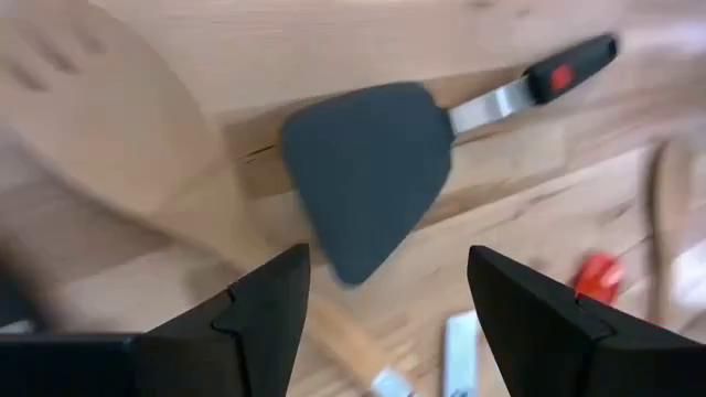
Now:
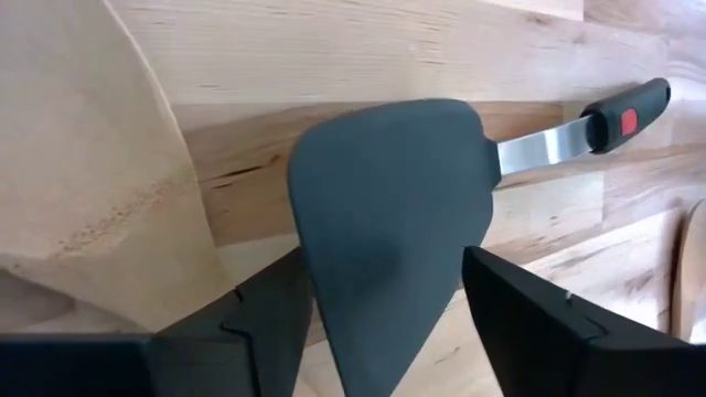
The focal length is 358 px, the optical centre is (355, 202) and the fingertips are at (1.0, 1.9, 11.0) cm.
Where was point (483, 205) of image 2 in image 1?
[438, 158]
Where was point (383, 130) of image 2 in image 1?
[347, 113]
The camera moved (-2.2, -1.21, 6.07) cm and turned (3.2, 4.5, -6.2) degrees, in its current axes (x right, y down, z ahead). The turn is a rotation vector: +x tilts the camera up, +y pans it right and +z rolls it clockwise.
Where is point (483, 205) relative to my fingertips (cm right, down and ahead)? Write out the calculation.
Match in image 1: (438, 158)
Lens distortion: small
With the camera's turn undone = (438, 158) rotated by (-3.2, -4.5, 6.2) degrees = (412, 186)
Disparity in x = 412 - 483 = -71 px
Pixels from centre = 412 - 355 = 57 px
Depth = (focal length · move right - pixels from centre · move ahead) / disparity = (358 · (-2.2) - 57 · 6.07) / (-71) = (-787.6 - 345.99) / (-71) = -1133.59 / (-71) = 16.0 cm
Right of the camera = (x - centre x) · depth / focal length = (483 - 355) · 16.0 / 358 = 5.7 cm
Down from the camera = (y - centre y) · depth / focal length = (205 - 202) · 16.0 / 358 = 0.1 cm
From the fingertips = (right, down, depth) - fingertips = (5.7, 0.1, 16.0) - (1.0, 1.9, 11.0) = (4.7, -1.8, 5.0) cm
Is that point where the fingertips would close? no
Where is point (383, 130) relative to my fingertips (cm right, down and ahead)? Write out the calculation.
Match in image 1: (347, 113)
Lens distortion: small
With the camera's turn undone = (347, 113) rotated by (-3.2, -4.5, 6.2) degrees = (328, 132)
Disparity in x = 328 - 383 = -55 px
Pixels from centre = 328 - 355 = -27 px
Depth = (focal length · move right - pixels from centre · move ahead) / disparity = (358 · (-2.2) - (-27) · 6.07) / (-55) = (-787.6 - (-163.89)) / (-55) = -623.71 / (-55) = 11.3 cm
Right of the camera = (x - centre x) · depth / focal length = (383 - 355) · 11.3 / 358 = 0.9 cm
Down from the camera = (y - centre y) · depth / focal length = (130 - 202) · 11.3 / 358 = -2.3 cm
From the fingertips = (right, down, depth) - fingertips = (0.9, -2.3, 11.3) - (1.0, 1.9, 11.0) = (-0.1, -4.2, 0.3) cm
Is that point where the fingertips would close? no
